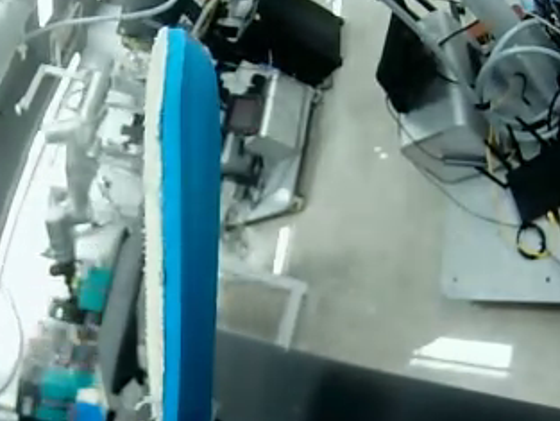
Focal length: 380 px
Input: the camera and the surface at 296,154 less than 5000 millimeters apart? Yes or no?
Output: Yes
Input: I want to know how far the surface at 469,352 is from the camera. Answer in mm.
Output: It's 854 millimeters away.
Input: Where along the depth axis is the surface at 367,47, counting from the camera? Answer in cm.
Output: I'd say 181.3 centimeters.
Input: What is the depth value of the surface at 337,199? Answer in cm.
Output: Its depth is about 166.9 centimeters.
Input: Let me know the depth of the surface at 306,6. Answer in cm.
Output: About 199.4 centimeters from the camera.
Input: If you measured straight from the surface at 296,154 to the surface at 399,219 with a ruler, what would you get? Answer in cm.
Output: 84.3 centimeters or so.
